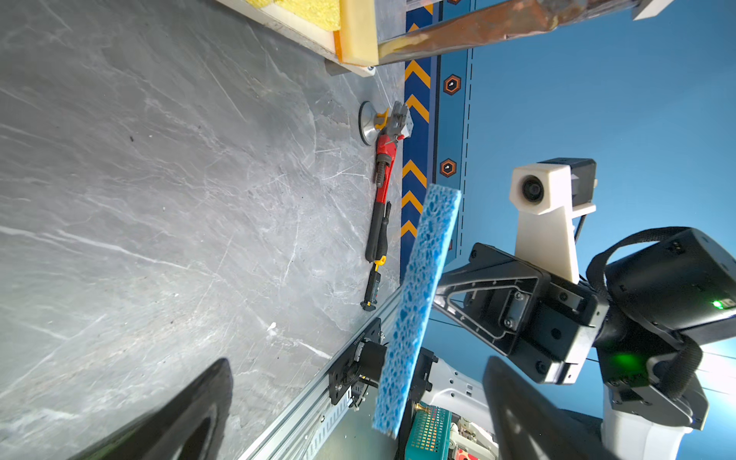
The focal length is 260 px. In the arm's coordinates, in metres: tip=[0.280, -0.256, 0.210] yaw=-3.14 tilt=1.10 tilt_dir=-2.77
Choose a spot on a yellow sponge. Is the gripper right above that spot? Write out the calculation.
Yellow sponge: pixel (356, 39)
Spot straight below the gripper: (115, 282)
Error right in the picture ≈ 0.194 m
Error up in the picture ≈ 0.215 m
Picture right, in the arm's axes = (cos(yaw), sin(yaw)) = (cos(-3.14), sin(-3.14)) = (-1.000, -0.002)
Picture up, in the arm's axes = (-sin(yaw), cos(yaw)) = (0.002, -1.000)
Move = error right × picture right + error up × picture up = 0.194 × (-1.000, -0.002) + 0.215 × (0.002, -1.000) = (-0.194, -0.215) m
New position = tip + move = (0.280, -0.256) + (-0.194, -0.215) = (0.086, -0.471) m
Length of the move = √((-0.194)² + (-0.215)²) = 0.290 m
Lined up (within 0.02 m)? 0.290 ≥ 0.02, so no
